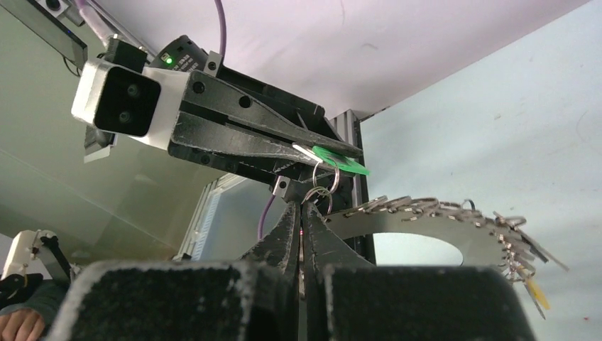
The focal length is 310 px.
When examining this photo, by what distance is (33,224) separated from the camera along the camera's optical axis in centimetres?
171.7

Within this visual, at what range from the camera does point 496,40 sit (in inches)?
24.87

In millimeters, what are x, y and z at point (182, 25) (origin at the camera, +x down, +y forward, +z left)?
(-320, 665, 265)

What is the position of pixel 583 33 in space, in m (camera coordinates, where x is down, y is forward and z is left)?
(-0.219, 0.481, -0.444)

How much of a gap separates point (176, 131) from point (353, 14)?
54.9 centimetres

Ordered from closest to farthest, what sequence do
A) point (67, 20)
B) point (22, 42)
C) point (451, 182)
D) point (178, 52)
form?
point (178, 52)
point (451, 182)
point (67, 20)
point (22, 42)

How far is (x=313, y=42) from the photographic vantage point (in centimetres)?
66.8

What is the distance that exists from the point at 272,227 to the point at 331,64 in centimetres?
39.5

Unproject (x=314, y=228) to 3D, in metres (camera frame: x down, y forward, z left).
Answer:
(0.019, 0.104, -0.004)

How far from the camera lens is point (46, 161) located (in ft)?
4.51

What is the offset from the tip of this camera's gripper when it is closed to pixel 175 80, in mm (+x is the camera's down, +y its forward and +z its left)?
(-77, 52, 84)

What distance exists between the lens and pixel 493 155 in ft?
1.47

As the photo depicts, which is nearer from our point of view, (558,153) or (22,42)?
(558,153)

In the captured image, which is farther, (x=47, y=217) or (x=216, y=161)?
(x=47, y=217)

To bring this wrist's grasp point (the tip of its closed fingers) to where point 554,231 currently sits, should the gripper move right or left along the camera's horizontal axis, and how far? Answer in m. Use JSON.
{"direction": "right", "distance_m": 0.284}

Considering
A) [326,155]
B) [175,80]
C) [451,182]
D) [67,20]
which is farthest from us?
[67,20]

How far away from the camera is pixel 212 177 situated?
3.516ft

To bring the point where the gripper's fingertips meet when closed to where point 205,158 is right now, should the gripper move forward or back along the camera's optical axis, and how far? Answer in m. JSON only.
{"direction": "forward", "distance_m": 0.067}

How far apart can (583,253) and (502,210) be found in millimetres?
91

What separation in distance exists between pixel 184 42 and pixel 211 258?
603mm

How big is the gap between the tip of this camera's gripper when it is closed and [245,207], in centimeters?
68.4

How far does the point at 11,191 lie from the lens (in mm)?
1532

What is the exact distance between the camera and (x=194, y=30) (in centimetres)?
67.1

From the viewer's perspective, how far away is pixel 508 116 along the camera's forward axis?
473 mm

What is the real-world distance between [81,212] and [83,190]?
0.20 metres

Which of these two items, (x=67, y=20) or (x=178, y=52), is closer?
(x=178, y=52)

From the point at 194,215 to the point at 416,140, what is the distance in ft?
2.34
